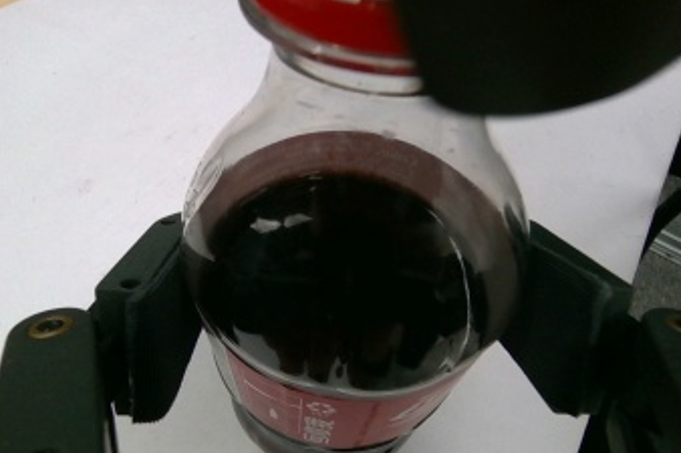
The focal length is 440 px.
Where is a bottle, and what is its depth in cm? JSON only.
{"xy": [355, 220], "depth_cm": 6.4}
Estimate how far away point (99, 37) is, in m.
0.34
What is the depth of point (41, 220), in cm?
23.8
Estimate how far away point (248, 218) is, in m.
0.07
